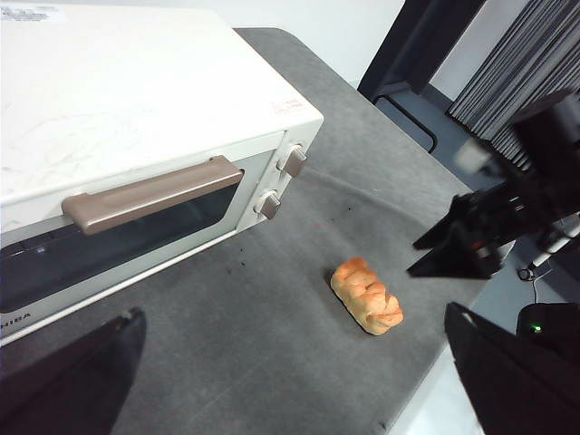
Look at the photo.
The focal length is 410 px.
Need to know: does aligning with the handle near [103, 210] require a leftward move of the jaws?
yes
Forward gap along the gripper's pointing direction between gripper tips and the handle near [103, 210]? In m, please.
Approx. 0.146 m.
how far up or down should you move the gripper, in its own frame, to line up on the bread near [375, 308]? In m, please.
Shift 0.219 m down.
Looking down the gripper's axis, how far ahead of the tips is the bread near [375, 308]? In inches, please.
About 13.5 in along the axis.
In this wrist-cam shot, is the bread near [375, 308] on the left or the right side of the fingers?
Right.
